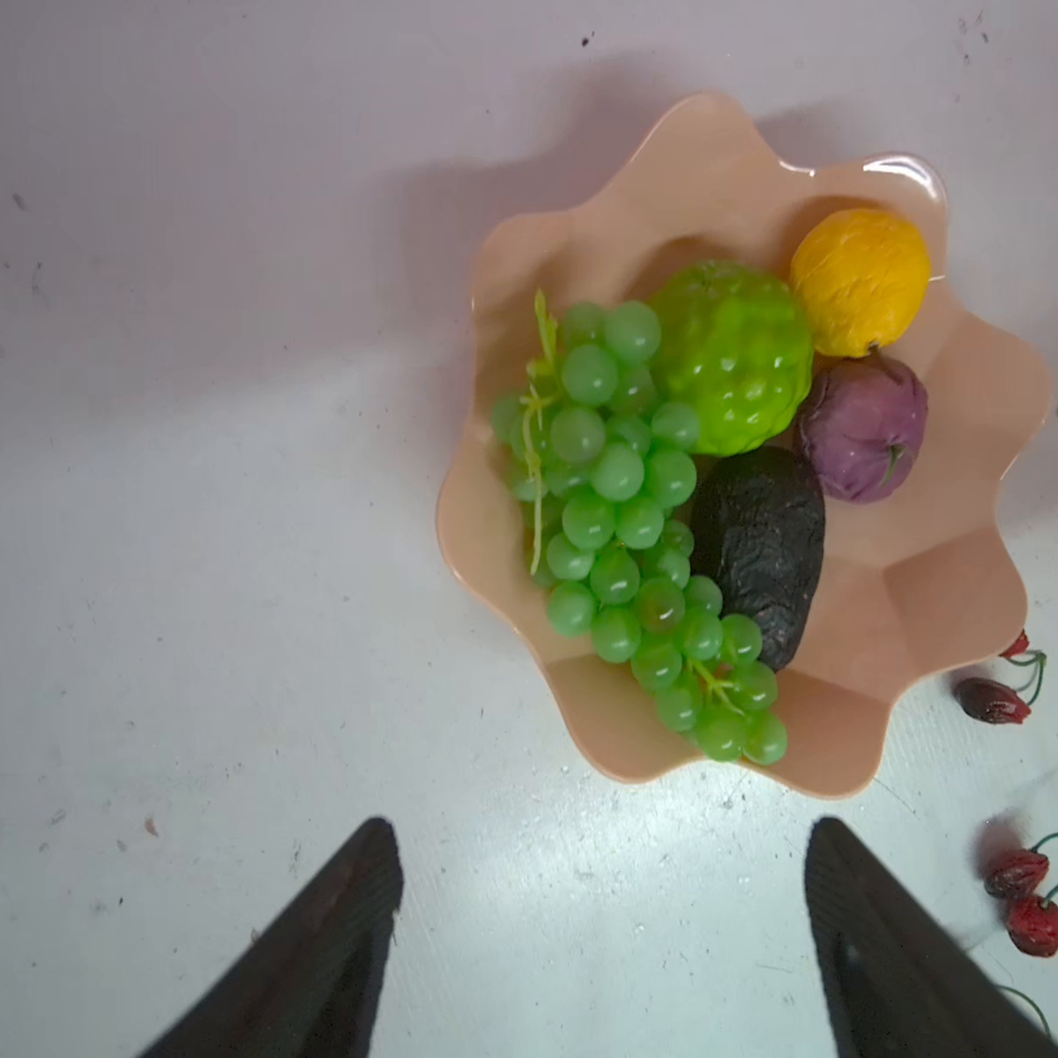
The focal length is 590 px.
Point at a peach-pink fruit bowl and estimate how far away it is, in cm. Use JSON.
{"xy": [924, 597], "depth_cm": 26.5}
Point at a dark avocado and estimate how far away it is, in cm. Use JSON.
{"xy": [756, 548], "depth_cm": 23.5}
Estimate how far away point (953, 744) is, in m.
0.32
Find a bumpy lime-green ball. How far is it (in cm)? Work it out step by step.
Position in the image: (734, 368)
Edge pixels: (688, 266), (776, 435)
Size in pixels = sqrt((776 - 688)**2 + (435 - 266)**2) = 191 px
Real size ~ 6.9 cm
Depth = focal length * real size / size in pixels = 590 * 6.9 / 191 = 21.3 cm
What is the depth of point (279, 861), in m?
0.26
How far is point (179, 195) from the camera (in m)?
0.25
